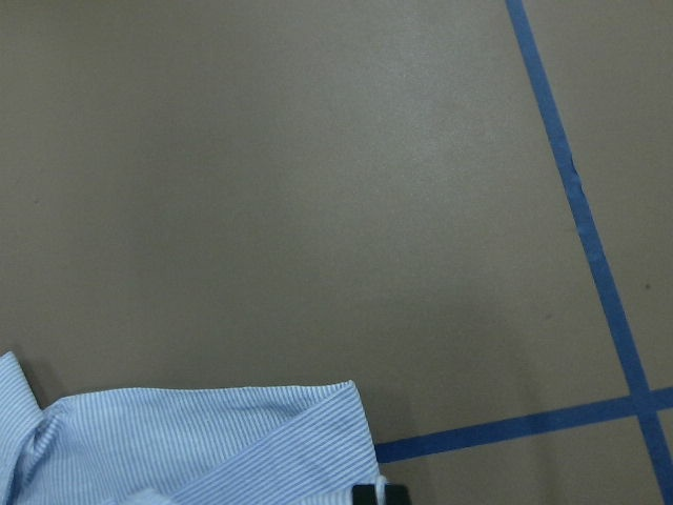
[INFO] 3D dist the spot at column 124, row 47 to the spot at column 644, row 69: 33 cm
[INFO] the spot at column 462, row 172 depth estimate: 29 cm
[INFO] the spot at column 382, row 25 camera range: 32 cm
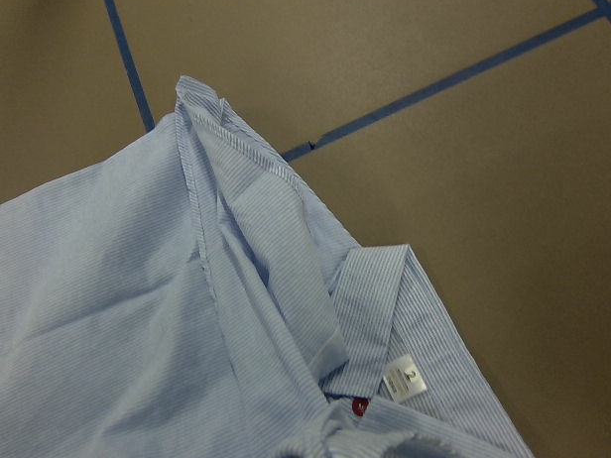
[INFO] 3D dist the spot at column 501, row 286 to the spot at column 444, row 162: 10 cm
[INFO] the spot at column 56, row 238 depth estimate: 40 cm
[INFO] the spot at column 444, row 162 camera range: 36 cm
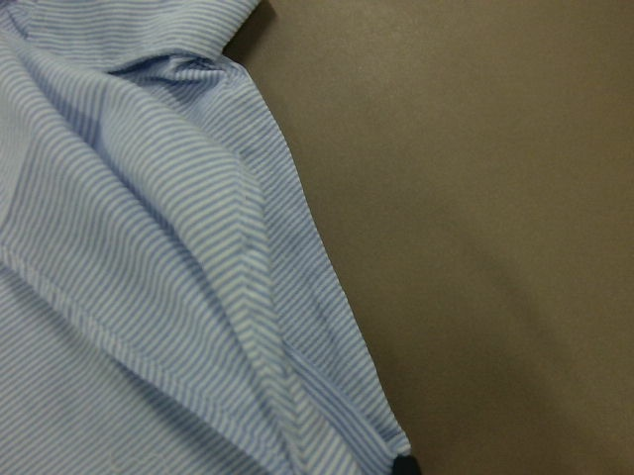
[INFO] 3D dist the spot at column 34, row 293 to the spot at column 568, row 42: 24 cm
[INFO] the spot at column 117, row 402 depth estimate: 17 cm
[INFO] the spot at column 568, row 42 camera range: 19 cm
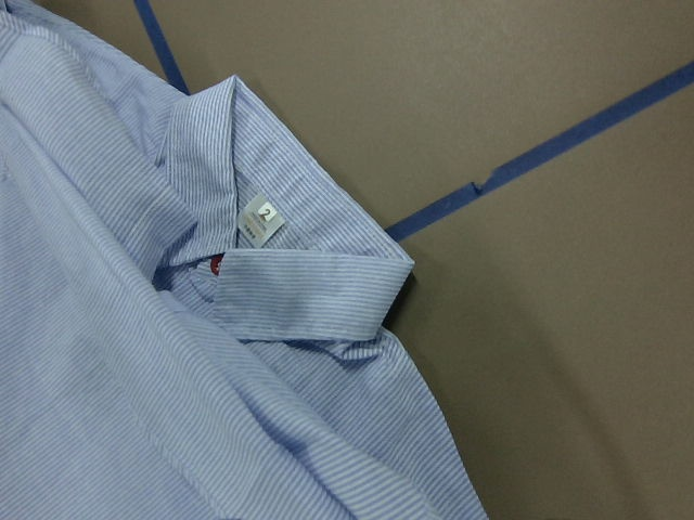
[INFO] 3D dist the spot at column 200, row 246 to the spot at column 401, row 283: 12 cm
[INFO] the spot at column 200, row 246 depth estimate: 30 cm
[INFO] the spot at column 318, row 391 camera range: 27 cm
